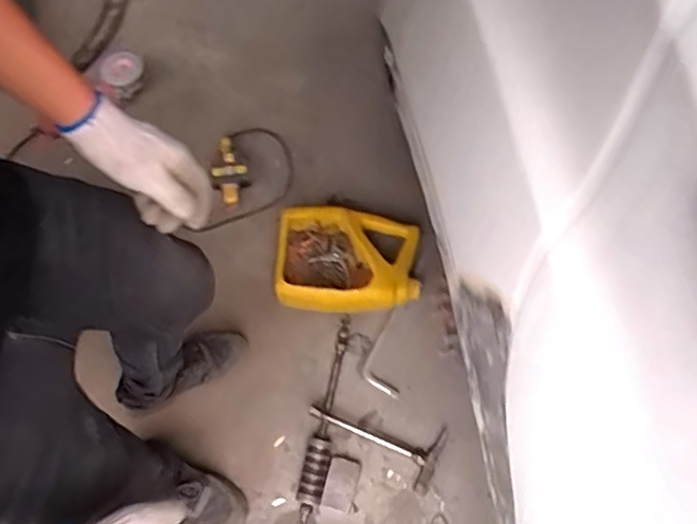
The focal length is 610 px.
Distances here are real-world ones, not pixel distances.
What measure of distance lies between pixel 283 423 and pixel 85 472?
566mm

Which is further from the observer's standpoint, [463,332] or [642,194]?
[463,332]

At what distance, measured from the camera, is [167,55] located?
1626 mm

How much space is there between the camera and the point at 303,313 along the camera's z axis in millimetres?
1286

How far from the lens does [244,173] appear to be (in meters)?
1.371

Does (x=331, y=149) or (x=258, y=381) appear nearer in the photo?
(x=258, y=381)

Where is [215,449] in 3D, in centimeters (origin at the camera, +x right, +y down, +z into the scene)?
(-25.9, 36.6, 119.5)

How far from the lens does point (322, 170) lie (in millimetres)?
1493

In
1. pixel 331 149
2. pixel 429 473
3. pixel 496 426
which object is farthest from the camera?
pixel 331 149

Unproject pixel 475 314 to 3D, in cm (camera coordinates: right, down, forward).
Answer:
(9.8, 4.0, 47.1)

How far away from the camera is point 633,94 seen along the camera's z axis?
1.031 ft

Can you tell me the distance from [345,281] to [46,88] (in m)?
0.836

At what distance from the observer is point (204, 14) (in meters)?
1.558

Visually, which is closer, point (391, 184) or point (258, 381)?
point (258, 381)

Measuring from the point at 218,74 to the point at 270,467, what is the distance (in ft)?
3.168

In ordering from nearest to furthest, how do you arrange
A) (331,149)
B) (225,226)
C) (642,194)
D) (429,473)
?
(642,194) → (429,473) → (225,226) → (331,149)

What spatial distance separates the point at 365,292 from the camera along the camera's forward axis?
1211 mm

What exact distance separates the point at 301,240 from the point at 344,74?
17.06 inches

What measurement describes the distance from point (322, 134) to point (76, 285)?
3.135 feet

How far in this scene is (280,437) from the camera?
1188 mm

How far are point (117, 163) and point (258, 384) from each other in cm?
75.9

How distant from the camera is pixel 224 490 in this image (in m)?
1.119

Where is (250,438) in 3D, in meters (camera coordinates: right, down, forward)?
(-0.191, 0.346, 1.196)
